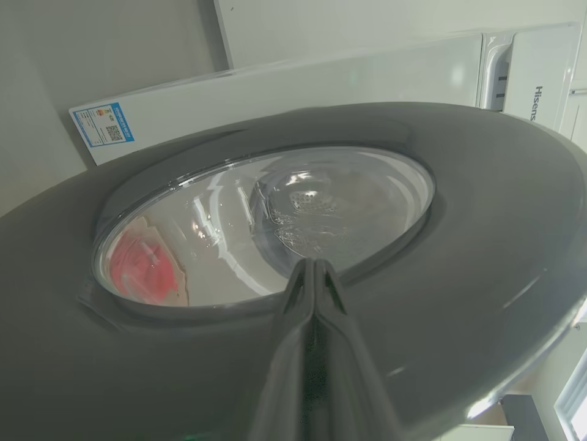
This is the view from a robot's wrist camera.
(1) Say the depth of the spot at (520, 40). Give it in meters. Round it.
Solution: 0.29 meters
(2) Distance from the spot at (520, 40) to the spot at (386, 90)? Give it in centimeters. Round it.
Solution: 15 centimeters
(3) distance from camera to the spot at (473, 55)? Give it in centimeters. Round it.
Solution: 31 centimeters
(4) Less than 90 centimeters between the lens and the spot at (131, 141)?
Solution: yes
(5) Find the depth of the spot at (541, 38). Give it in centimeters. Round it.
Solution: 29 centimeters
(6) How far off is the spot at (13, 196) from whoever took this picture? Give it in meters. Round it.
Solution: 0.48 meters
